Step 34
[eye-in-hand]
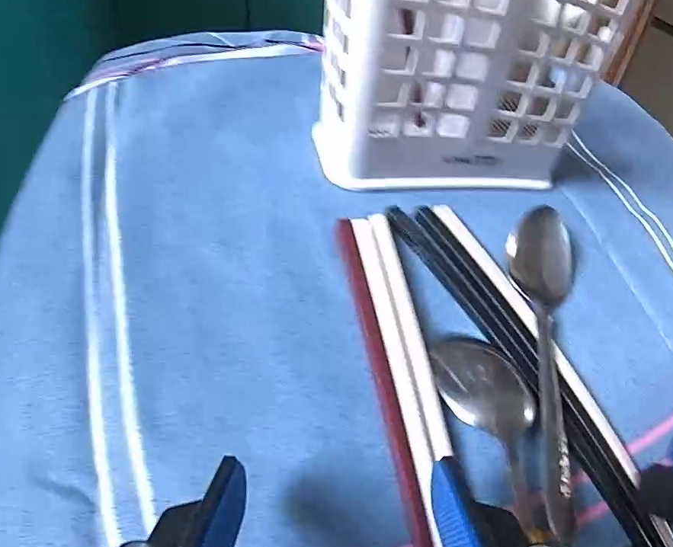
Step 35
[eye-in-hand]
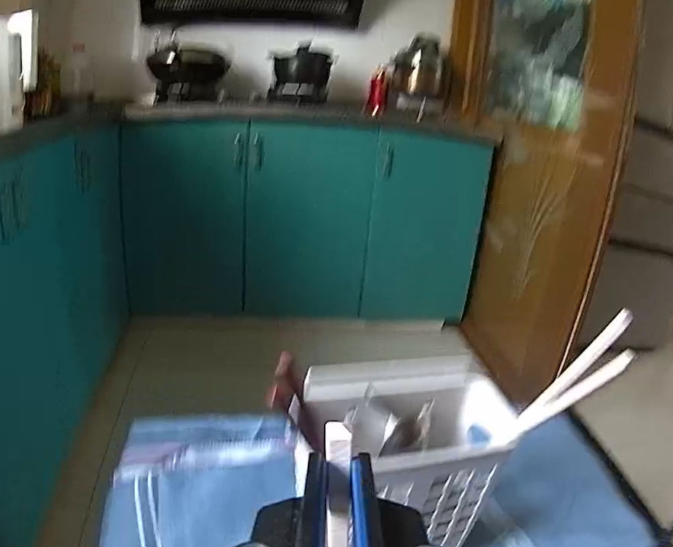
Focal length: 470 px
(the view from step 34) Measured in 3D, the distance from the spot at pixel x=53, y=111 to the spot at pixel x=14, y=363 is 977 mm.
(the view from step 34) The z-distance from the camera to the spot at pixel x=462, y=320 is 191 mm.
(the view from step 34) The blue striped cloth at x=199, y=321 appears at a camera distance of 174 mm.
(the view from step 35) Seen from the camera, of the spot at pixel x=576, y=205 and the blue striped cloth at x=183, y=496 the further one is the spot at pixel x=576, y=205.
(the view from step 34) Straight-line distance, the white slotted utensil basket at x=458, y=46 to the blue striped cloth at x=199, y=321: 157 mm.
